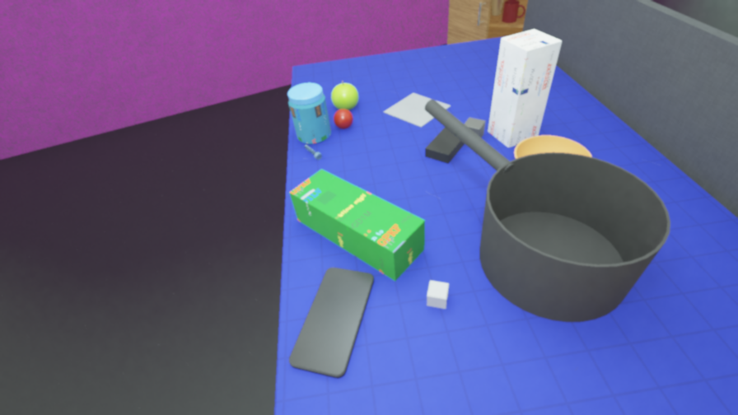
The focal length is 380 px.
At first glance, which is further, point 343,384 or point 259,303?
point 259,303

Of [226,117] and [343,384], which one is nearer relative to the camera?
[343,384]

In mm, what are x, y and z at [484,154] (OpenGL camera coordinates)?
(164, 76, -545)

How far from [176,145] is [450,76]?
2.024 meters

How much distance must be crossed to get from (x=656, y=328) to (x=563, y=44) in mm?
750

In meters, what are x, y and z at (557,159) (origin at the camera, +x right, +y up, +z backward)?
(0.264, 0.068, -0.538)

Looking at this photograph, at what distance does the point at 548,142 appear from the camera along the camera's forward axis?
2.291 feet

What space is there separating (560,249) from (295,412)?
16.23 inches

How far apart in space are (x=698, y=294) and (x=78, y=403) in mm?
1693

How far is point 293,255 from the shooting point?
59.1cm

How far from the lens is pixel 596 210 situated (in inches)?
21.75

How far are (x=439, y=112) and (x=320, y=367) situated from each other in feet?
1.317

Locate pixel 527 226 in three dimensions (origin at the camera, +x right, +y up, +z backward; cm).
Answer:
(24.2, -3.0, -58.6)

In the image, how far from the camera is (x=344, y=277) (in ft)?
1.777

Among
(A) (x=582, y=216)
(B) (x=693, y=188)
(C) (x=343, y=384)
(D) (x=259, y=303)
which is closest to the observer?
(C) (x=343, y=384)

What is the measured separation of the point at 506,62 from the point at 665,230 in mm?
380

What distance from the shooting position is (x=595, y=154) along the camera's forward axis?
0.703 metres

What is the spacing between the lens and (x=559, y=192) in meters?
0.572

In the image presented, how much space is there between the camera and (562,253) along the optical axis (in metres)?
0.544

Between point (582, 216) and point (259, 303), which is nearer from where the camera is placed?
point (582, 216)

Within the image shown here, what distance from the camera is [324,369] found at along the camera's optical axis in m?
0.449

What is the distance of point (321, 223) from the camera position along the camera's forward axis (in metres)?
0.589

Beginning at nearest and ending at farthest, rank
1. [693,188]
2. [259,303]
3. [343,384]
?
[343,384] → [693,188] → [259,303]
